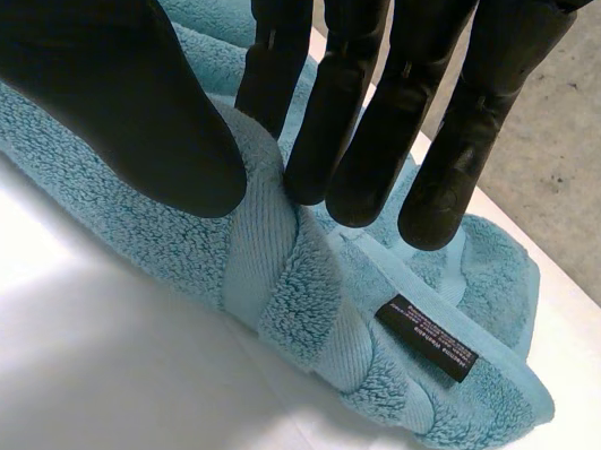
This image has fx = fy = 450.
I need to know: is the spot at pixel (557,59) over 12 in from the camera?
yes
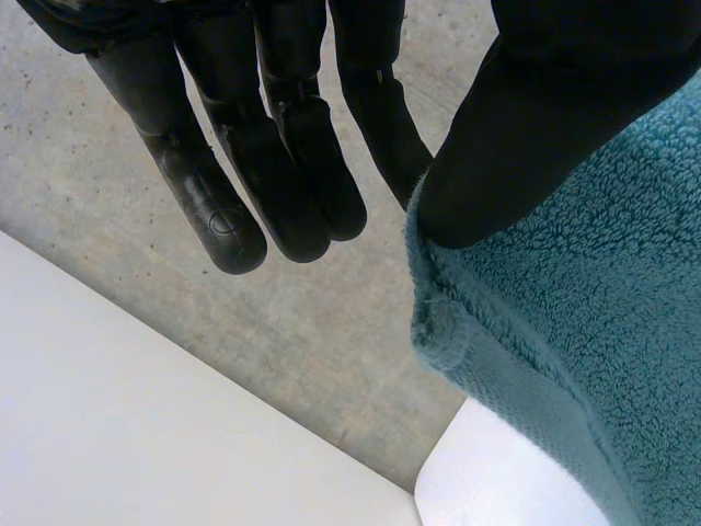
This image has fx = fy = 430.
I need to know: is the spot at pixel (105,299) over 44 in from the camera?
no
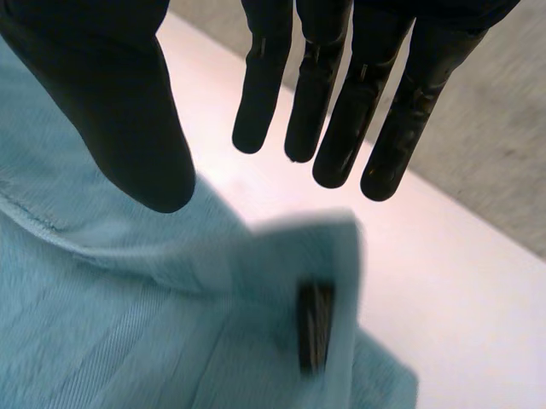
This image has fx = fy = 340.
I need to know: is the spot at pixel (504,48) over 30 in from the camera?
no
